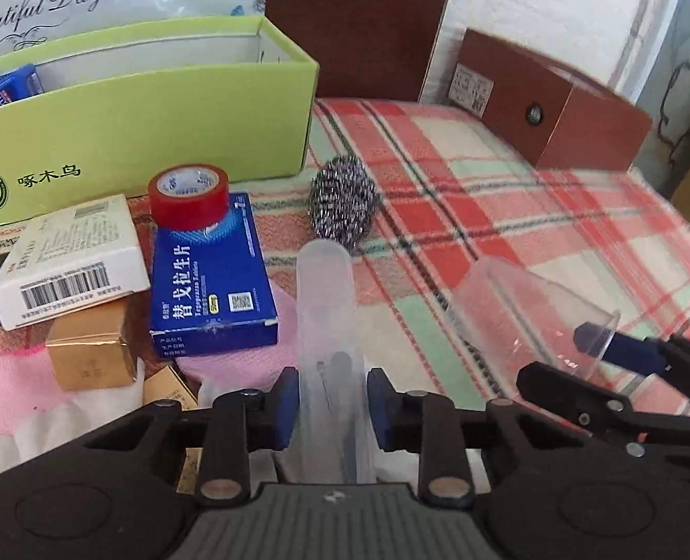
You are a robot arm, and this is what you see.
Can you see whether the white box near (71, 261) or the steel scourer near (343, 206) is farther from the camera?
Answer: steel scourer
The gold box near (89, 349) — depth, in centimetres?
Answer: 11.2
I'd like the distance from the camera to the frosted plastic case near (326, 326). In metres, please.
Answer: 0.148
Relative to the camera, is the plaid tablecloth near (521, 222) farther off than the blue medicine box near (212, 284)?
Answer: Yes.
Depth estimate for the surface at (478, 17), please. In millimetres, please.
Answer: 409
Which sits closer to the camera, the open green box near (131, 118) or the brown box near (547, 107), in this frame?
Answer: open green box
